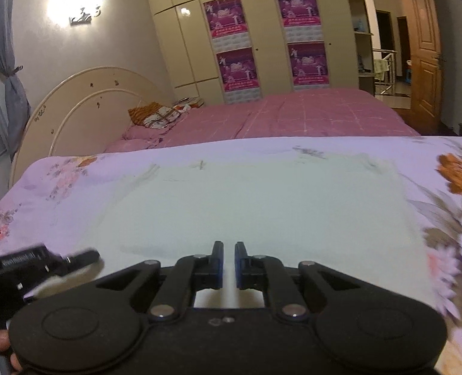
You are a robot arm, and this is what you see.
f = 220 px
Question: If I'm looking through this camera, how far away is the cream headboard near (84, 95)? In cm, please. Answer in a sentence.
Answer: The camera is separated from the cream headboard near (84, 95) by 118.0 centimetres.

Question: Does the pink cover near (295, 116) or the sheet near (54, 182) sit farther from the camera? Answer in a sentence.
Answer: Checking the pink cover near (295, 116) against the sheet near (54, 182), the farther from the camera turns out to be the pink cover.

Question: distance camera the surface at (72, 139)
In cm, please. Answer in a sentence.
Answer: The distance between the lens and the surface at (72, 139) is 111.2 centimetres.

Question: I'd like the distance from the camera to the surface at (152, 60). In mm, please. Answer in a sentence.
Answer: The surface at (152, 60) appears at a camera distance of 1970 millimetres.

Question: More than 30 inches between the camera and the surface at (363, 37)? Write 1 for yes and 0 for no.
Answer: 1

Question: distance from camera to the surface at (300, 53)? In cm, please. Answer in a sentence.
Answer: The surface at (300, 53) has a depth from the camera of 192.0 centimetres.

